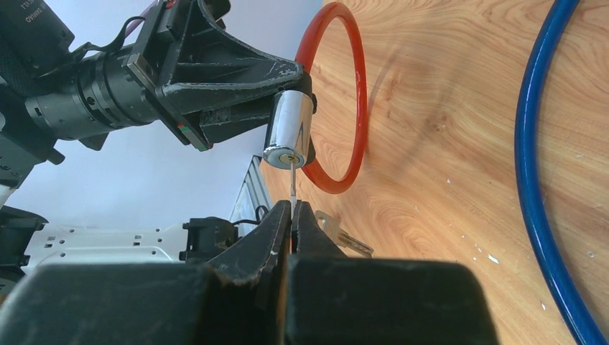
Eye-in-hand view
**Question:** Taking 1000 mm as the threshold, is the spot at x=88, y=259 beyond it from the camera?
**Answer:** no

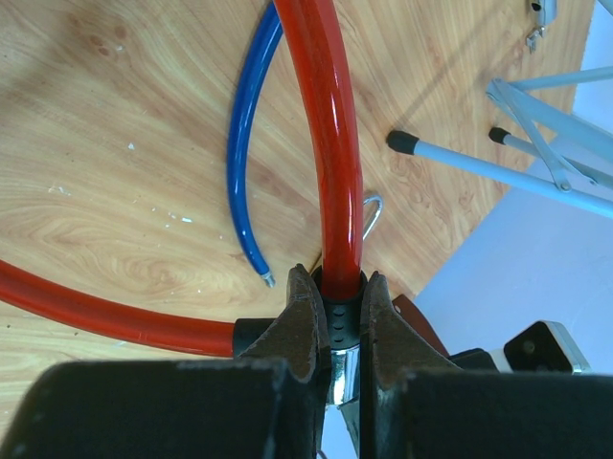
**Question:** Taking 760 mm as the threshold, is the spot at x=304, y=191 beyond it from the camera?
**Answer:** no

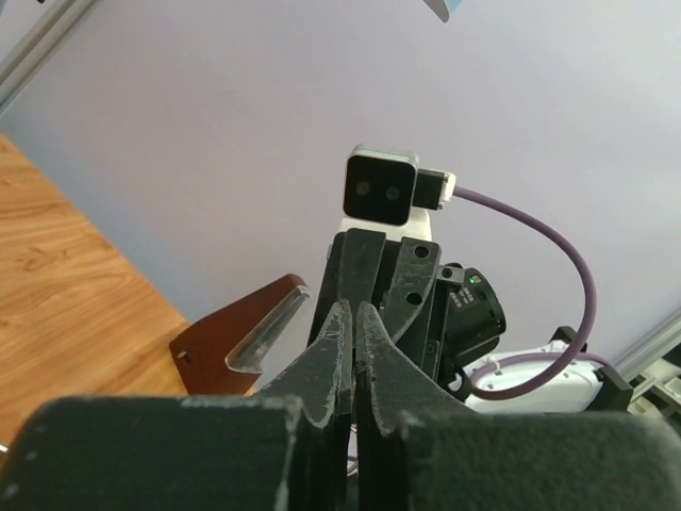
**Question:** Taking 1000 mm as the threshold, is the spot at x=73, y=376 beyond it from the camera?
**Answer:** no

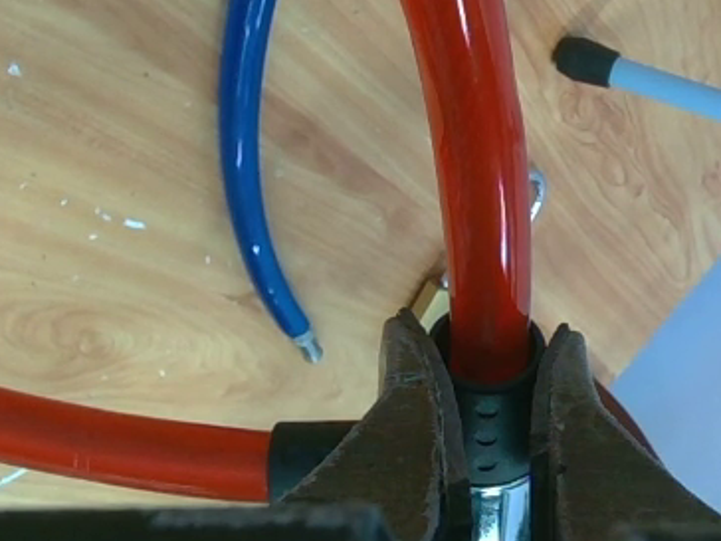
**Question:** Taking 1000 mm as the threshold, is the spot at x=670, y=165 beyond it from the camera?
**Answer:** no

